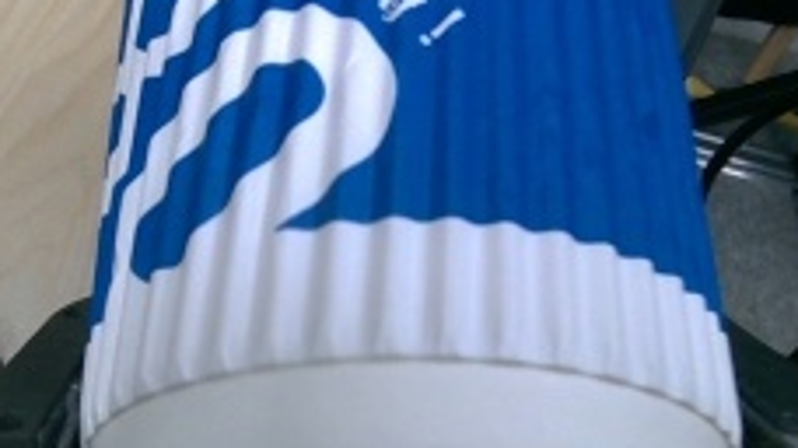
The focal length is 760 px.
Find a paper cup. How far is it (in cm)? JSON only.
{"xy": [411, 404], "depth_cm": 5.2}
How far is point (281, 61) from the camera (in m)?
0.06
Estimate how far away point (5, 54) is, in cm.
29.3
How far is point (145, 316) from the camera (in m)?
0.06
